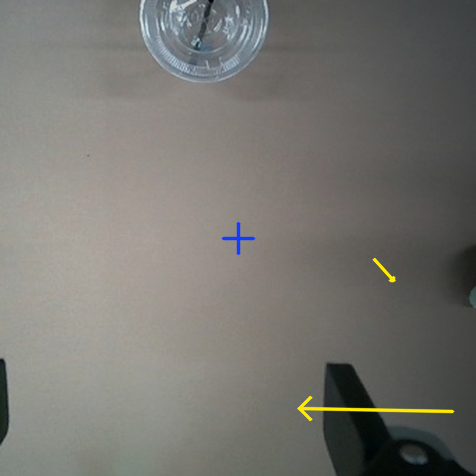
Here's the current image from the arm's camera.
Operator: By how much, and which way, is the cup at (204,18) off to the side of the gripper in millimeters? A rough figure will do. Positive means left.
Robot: -11
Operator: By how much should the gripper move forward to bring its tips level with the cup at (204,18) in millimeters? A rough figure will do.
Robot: 276
